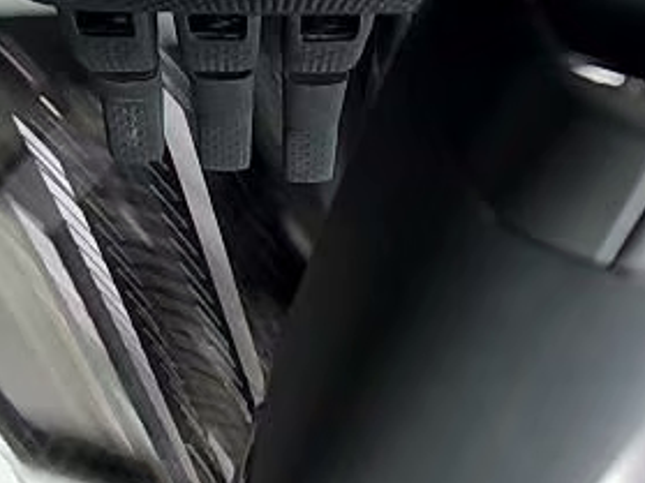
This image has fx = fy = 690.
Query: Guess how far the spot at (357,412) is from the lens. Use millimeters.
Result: It's roughly 61 mm from the lens.
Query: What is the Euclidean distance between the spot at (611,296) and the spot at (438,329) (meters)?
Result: About 0.012 m apart.
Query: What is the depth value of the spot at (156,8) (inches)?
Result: Its depth is about 3.4 in.
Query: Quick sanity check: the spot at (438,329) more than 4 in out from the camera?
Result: no
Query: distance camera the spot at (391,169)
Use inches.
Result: Depth: 2.0 in.
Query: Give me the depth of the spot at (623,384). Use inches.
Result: Depth: 2.2 in.
